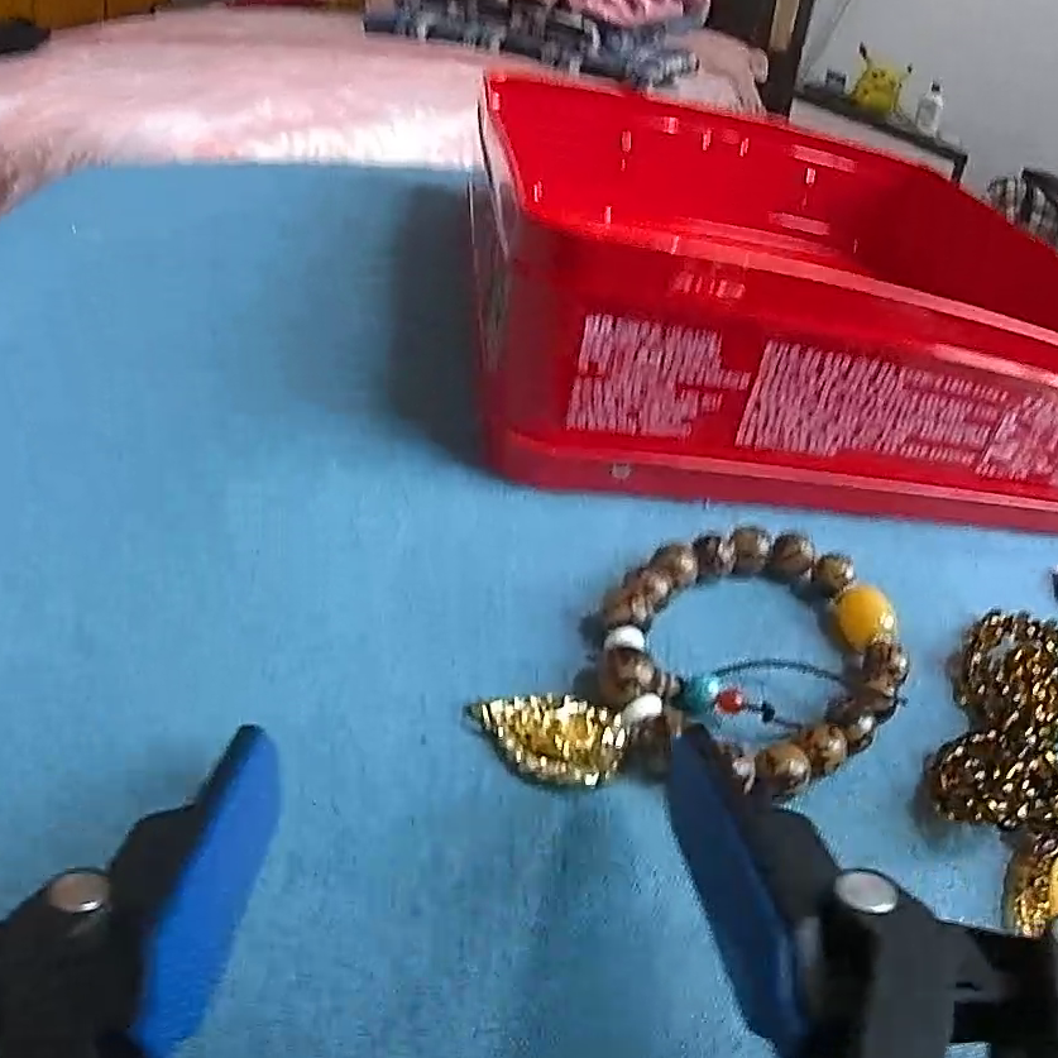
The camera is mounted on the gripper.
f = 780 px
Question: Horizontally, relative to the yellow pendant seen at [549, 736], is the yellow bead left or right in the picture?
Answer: Right.

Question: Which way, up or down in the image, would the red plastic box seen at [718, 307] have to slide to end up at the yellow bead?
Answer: Down.

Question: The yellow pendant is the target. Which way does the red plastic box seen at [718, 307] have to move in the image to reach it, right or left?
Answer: Left.

